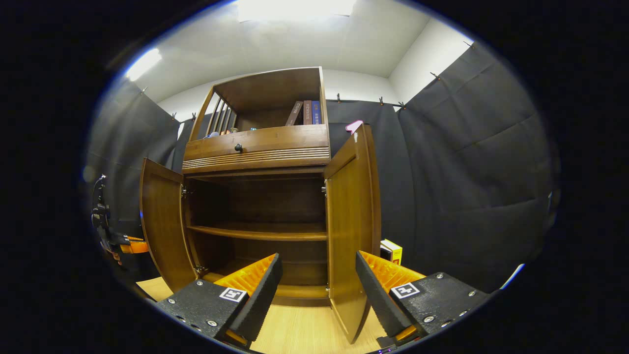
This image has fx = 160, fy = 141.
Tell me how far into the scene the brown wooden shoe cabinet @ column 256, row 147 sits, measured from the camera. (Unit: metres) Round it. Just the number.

0.48

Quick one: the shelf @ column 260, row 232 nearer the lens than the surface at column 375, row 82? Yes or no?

Yes

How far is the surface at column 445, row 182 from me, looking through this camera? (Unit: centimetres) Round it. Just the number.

74

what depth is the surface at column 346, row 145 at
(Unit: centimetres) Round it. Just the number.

25

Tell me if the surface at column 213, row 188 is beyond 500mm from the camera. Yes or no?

Yes

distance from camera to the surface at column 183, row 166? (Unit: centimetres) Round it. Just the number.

46

